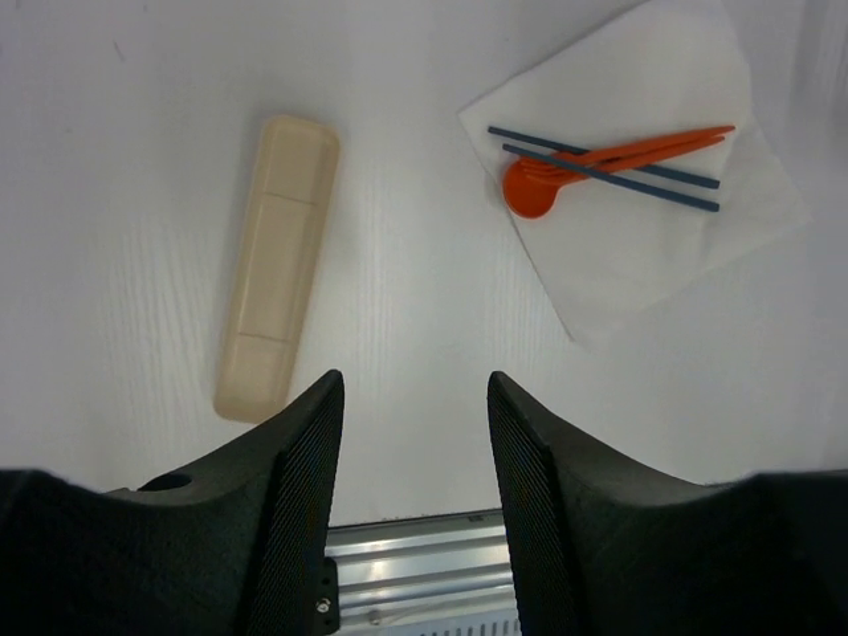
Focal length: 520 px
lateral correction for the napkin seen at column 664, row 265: Right 19.3 cm.
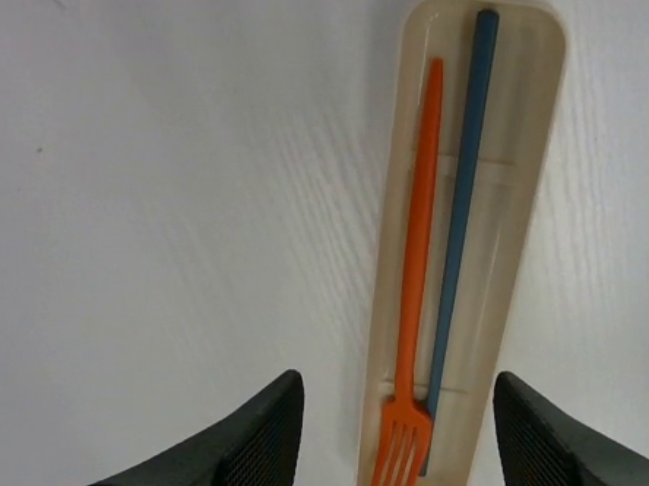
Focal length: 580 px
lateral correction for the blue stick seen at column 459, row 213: Right 2.2 cm.
